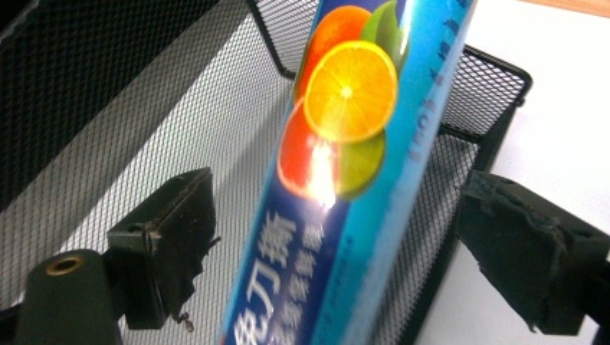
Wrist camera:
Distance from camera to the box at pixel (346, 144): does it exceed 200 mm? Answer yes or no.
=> no
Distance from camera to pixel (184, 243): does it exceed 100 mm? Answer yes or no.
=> no
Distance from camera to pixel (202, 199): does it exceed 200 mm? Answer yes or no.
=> no
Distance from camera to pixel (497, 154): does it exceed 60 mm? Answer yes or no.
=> yes
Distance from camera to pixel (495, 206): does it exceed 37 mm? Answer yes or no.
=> yes
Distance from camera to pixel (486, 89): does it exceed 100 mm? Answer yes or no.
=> yes
